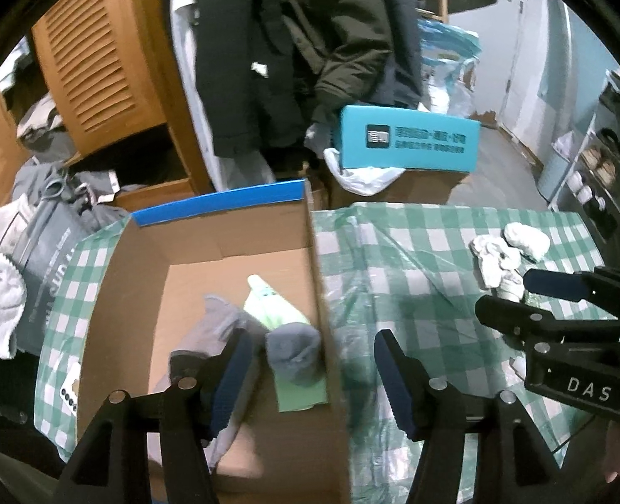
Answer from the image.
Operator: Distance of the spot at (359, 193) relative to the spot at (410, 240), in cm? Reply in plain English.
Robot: distance from the spot at (410, 240) to the spot at (359, 193) is roughly 22.7 centimetres
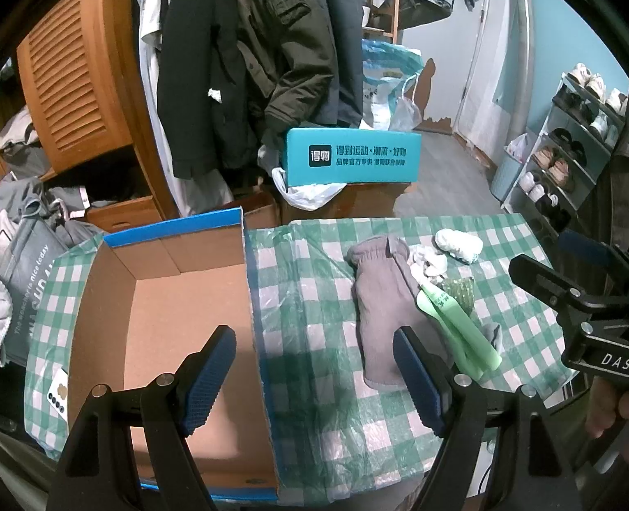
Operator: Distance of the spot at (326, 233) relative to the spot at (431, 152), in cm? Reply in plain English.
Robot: distance from the spot at (431, 152) to the spot at (326, 233) is roughly 137.9 centimetres
